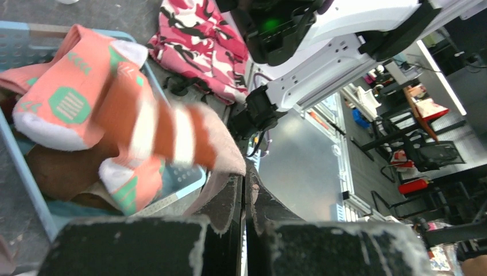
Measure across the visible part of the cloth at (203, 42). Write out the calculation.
Real size ≈ 25.9 cm
Edge pixels: (158, 17), (245, 67)
Size in pixels = √((245 − 158)² + (67 − 17)²) = 100 px
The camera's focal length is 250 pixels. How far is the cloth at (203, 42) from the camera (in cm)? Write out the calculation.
Distance = focal length × real size ÷ size in pixels = 250 × 25.9 ÷ 100 = 64.8 cm
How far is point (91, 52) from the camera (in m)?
0.342
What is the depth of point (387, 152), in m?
3.941
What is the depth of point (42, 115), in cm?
27.9
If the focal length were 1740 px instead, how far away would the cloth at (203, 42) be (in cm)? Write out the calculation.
Distance = focal length × real size ÷ size in pixels = 1740 × 25.9 ÷ 100 = 450.7 cm
